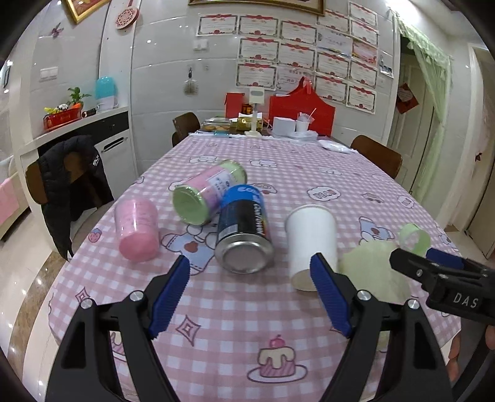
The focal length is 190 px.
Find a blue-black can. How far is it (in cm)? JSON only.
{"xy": [244, 247], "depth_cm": 19.1}
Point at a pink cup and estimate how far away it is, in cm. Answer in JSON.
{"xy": [136, 215], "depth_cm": 21.1}
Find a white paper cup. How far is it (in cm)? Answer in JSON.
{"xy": [310, 225], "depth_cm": 21.5}
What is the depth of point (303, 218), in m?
0.23
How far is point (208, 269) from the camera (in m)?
0.23
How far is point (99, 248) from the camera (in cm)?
21.9
